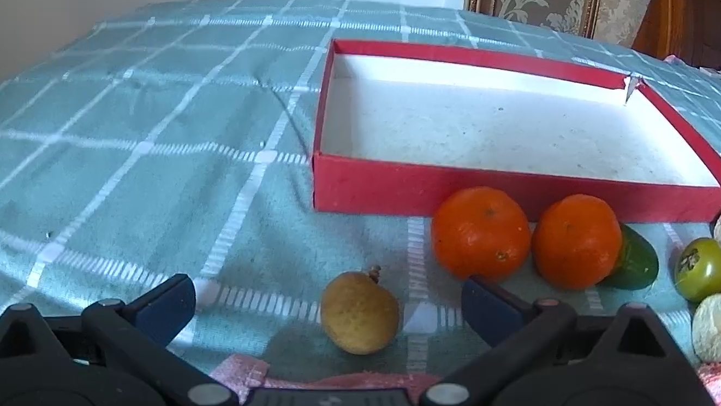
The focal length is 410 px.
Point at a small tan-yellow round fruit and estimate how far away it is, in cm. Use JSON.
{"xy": [359, 312], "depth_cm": 13.0}
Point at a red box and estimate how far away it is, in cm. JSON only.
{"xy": [414, 124], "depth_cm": 27.8}
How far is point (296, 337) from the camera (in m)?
0.146
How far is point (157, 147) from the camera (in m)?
0.252
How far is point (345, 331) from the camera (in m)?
0.131
